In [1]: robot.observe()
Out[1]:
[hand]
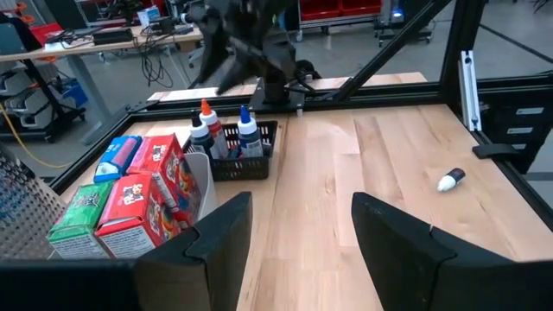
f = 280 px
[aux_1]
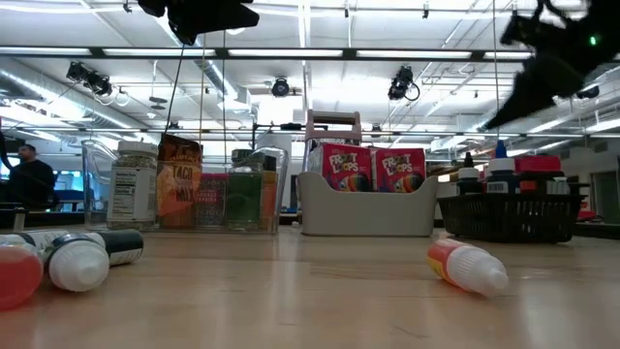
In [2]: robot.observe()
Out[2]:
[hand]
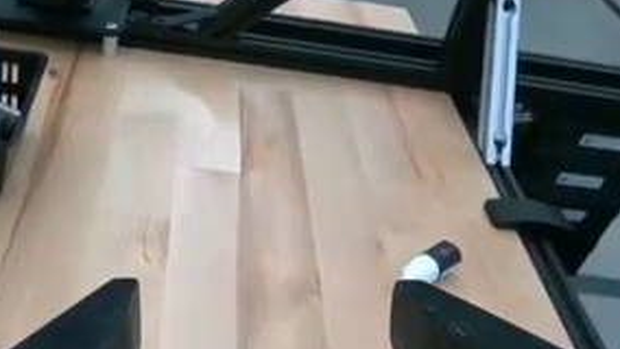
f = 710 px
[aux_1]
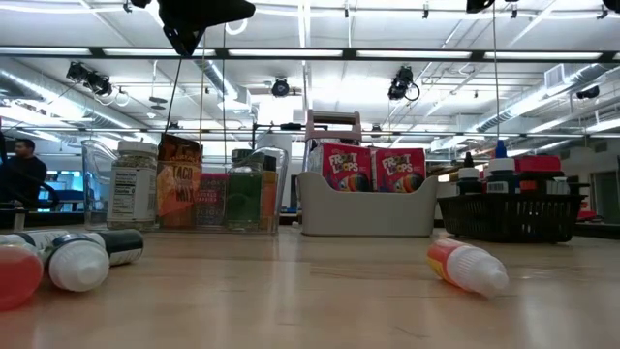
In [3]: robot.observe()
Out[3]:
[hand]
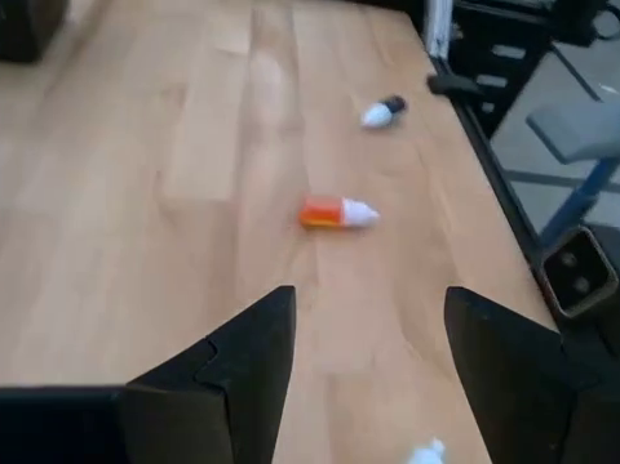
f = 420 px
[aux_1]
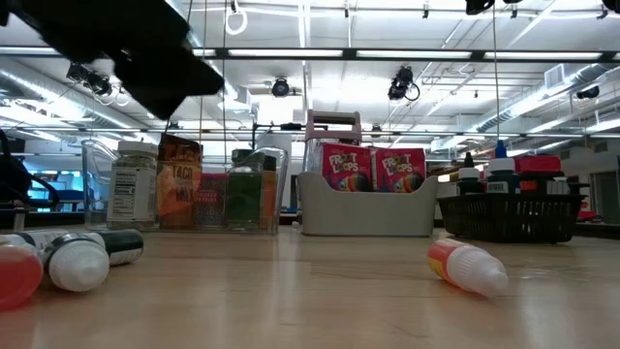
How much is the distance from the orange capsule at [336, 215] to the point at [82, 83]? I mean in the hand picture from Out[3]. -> ~21.9 centimetres.
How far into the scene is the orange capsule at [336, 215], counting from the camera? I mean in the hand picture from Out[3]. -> ~26.4 centimetres.
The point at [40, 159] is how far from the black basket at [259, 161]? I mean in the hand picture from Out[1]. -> ~267.1 centimetres.
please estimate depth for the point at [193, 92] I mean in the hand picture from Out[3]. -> ~34.0 centimetres.
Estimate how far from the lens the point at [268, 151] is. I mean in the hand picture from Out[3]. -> ~31.1 centimetres.
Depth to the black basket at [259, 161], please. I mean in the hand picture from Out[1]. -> ~42.9 centimetres.
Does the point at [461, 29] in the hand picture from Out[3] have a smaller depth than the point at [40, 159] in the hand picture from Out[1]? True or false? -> True.
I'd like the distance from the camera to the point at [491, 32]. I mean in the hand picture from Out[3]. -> ~55.1 centimetres.
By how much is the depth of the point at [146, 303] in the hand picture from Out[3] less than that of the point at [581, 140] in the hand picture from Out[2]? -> 49.1 centimetres.
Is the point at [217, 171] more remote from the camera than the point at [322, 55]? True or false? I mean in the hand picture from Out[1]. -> False.
